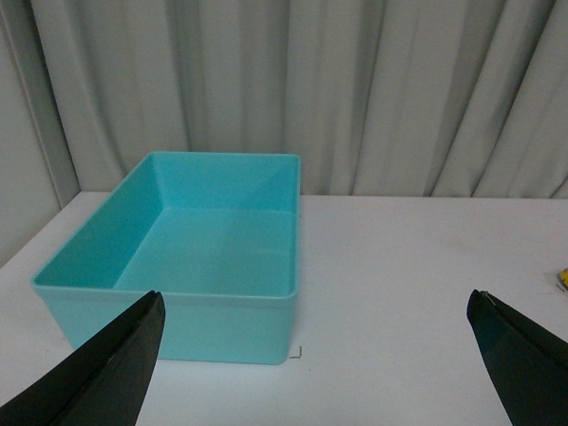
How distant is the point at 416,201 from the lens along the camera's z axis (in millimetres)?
697

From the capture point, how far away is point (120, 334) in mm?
79

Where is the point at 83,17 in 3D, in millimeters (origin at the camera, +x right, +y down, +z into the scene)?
(-286, -278, 530)

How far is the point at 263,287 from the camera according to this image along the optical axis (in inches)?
18.65

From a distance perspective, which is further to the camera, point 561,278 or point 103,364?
point 561,278

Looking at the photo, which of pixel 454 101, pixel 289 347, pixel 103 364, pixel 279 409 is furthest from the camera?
pixel 454 101

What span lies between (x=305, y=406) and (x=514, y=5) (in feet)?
1.877

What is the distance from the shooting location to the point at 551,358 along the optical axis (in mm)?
75

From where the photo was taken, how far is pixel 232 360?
1.246ft

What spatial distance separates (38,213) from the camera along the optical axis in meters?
0.576

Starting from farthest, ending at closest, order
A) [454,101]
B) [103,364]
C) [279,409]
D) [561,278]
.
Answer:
[454,101], [561,278], [279,409], [103,364]

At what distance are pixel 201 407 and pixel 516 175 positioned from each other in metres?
0.616

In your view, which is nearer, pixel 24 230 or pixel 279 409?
pixel 279 409

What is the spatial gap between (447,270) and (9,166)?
2.049 feet

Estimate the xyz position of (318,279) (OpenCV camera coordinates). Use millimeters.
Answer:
(45, 86, 494)

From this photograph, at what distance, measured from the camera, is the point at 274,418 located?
1.090ft

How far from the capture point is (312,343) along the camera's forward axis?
404 mm

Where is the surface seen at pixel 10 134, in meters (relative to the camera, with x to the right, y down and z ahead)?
(-0.381, -0.110, 0.518)

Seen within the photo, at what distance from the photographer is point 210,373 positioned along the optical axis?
1.215 ft

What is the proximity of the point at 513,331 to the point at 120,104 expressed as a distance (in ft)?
2.073

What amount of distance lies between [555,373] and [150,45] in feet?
1.936

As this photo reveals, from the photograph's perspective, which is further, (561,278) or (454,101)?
(454,101)

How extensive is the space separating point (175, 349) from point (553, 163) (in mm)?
654
